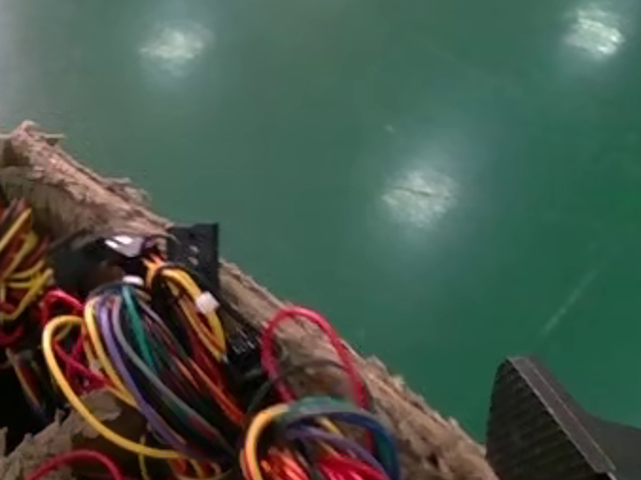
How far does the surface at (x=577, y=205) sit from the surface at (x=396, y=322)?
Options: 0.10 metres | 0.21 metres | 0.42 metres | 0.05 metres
0.42 metres

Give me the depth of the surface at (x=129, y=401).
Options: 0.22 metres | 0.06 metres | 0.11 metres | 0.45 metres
0.22 metres

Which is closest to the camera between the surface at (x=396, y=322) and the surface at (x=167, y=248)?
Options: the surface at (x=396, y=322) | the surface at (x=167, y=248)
the surface at (x=167, y=248)

